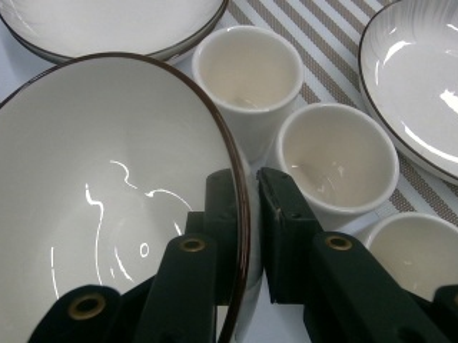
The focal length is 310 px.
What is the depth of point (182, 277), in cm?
6.1
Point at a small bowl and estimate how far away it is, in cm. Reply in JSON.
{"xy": [334, 152], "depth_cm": 19.0}
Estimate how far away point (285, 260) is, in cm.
7.6
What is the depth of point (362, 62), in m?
0.23
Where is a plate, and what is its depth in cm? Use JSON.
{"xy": [440, 50], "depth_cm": 26.9}
